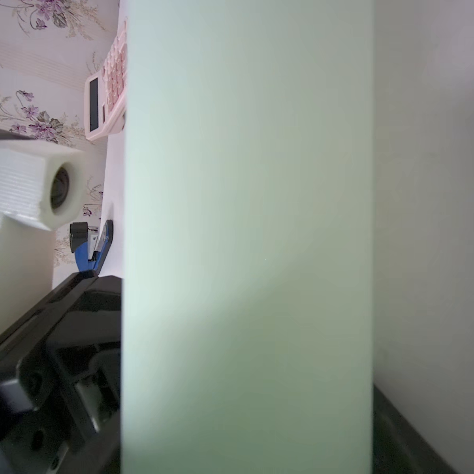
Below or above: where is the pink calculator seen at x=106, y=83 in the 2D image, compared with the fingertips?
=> above
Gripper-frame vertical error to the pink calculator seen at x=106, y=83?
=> 0.100 meters up
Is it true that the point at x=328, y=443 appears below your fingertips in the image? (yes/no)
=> yes
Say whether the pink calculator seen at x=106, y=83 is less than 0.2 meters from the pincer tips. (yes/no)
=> no
